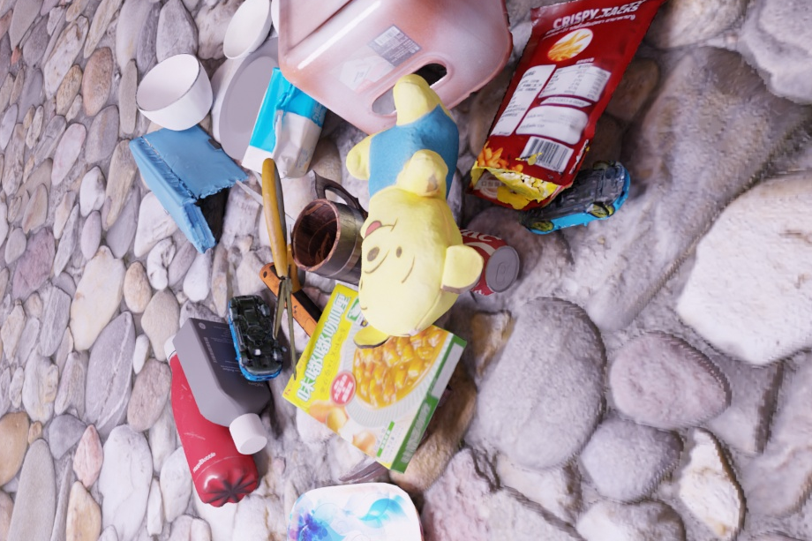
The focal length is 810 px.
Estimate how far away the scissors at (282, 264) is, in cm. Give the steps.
Opposite edges: (274, 160), (290, 368)
Actual size parallel to the image plane ≈ 21.4 cm
Size in pixels = √((290 - 274)² + (368 - 160)²) = 209 px
Depth = focal length × actual size / size in pixels = 810 × 21.4 / 209 = 82.9 cm
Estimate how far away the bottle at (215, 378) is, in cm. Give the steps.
Opposite edges: (184, 323), (264, 446)
Actual size parallel to the image plane ≈ 17.4 cm
Size in pixels = √((264 - 184)² + (446 - 323)²) = 147 px
Depth = focal length × actual size / size in pixels = 810 × 17.4 / 147 = 95.9 cm
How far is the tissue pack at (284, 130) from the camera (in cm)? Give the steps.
Opposite edges: (279, 69), (245, 168)
Actual size parallel to the image plane ≈ 11.9 cm
Size in pixels = √((279 - 245)² + (168 - 69)²) = 105 px
Depth = focal length × actual size / size in pixels = 810 × 11.9 / 105 = 91.8 cm
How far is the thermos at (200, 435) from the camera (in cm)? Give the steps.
Opposite edges: (171, 340), (222, 506)
Actual size parallel to the image plane ≈ 21.4 cm
Size in pixels = √((222 - 171)² + (506 - 340)²) = 174 px
Depth = focal length × actual size / size in pixels = 810 × 21.4 / 174 = 99.6 cm
